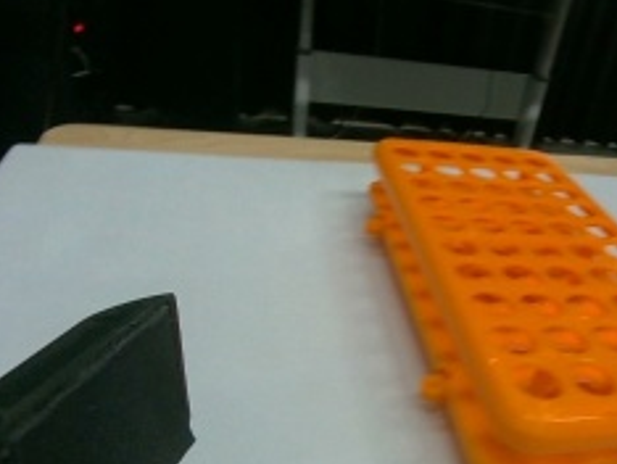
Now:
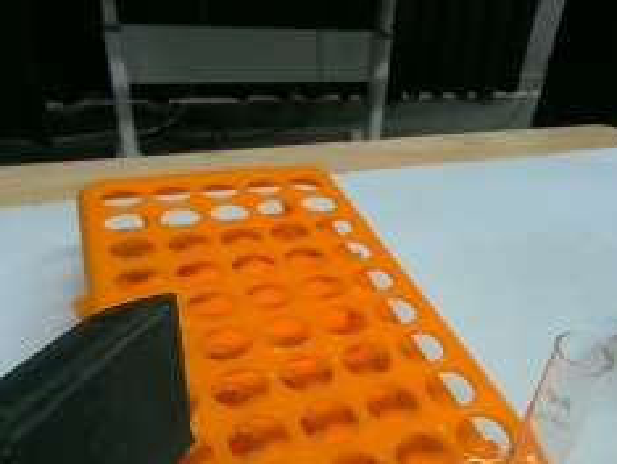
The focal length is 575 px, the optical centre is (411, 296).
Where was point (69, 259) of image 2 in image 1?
[345, 198]
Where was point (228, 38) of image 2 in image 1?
[399, 69]
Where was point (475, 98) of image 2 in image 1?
[616, 149]
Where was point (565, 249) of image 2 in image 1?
out of view
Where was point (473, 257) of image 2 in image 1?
out of view
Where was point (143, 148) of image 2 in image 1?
hidden
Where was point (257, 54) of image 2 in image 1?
[421, 85]
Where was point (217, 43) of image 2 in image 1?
[389, 73]
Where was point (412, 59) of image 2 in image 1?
[560, 105]
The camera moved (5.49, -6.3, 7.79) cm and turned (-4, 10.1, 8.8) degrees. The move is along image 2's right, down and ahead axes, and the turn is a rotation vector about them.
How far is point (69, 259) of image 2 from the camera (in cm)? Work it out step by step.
Same point in image 1: (345, 198)
Lens distortion: small
Corrected for the turn = (345, 198) rotated by (4, -10.1, -8.8) degrees = (219, 171)
Parallax in x = 219 - 69 = 150 px
Pixels from centre = 219 - 411 = -192 px
Depth = (focal length · move right - pixels from centre · move ahead) / parallax = (575 · 5.49 - (-192) · 7.79) / 150 = (3156.75 - (-1495.68)) / 150 = 4652.43 / 150 = 31.0 cm
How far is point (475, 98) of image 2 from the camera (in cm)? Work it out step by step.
Same point in image 1: (616, 149)
Lens distortion: small
Corrected for the turn = (616, 149) rotated by (4, -10.1, -8.8) degrees = (484, 91)
Parallax in x = 484 - 475 = 9 px, too small to triangulate
Estimated depth ≈ 261.6 cm
